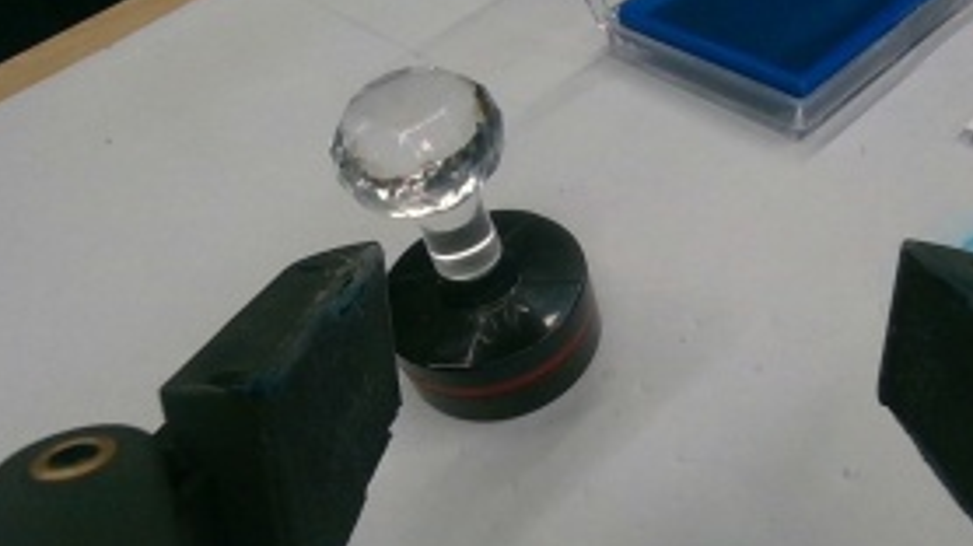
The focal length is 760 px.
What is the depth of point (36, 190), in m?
0.28
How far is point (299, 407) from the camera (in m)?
0.08
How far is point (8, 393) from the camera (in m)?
0.21
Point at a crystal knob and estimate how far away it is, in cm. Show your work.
Position in the image: (418, 138)
Edges: (341, 173), (491, 173)
Size in the image = 491 - 341 = 150 px
Actual size ≈ 2.9 cm
Distance = focal length · actual size / size in the image = 760 · 2.9 / 150 = 14.7 cm
